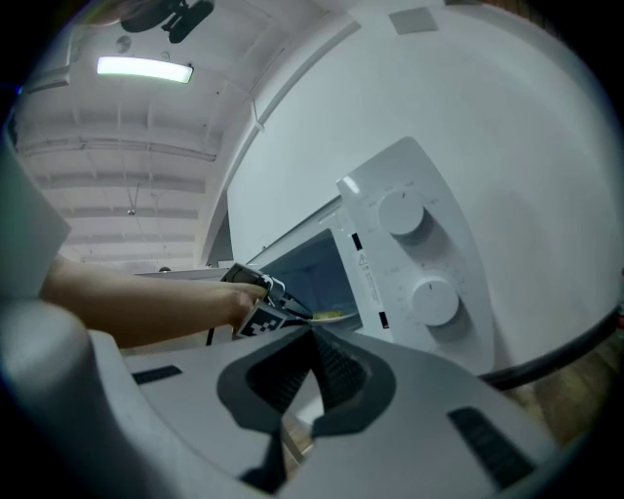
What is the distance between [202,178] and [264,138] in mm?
2848

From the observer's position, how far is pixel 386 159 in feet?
0.388

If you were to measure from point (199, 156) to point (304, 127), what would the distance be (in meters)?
2.564

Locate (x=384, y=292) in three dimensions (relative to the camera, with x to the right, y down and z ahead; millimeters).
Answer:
(69, 40, 131)

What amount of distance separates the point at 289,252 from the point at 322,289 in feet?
1.008

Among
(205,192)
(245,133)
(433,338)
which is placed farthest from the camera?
(205,192)

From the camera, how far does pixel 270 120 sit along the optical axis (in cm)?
101.7

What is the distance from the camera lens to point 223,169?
70.40 inches

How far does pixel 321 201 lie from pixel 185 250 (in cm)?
677.1

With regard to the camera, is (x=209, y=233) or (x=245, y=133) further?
(x=209, y=233)

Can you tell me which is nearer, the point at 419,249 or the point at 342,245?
the point at 419,249

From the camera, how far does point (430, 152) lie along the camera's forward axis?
34.3 centimetres

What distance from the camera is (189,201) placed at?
124.33 inches

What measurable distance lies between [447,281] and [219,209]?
258.0 centimetres

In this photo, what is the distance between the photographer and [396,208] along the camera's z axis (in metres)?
0.107

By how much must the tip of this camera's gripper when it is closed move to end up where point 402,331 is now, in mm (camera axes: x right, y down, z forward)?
(94, 26, 13)

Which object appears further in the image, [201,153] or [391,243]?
[201,153]

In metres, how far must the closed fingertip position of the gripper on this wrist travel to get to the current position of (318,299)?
0.448

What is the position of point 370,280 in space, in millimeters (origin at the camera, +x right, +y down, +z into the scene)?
(69, 34, 166)

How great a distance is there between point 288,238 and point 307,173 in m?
0.599

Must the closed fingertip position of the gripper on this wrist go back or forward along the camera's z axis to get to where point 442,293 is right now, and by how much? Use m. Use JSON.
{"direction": "back", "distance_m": 0.021}

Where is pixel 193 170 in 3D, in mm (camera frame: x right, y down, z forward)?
(-2595, -1770, 2445)

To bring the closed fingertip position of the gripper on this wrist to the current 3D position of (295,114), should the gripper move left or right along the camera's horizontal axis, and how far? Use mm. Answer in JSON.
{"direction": "left", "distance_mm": 108}

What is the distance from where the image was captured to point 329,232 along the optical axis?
0.697 ft

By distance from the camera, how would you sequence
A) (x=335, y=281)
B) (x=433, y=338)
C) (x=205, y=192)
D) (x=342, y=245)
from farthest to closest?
(x=205, y=192) → (x=335, y=281) → (x=342, y=245) → (x=433, y=338)

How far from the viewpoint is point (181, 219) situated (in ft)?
11.648

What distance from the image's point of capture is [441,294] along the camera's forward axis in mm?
86
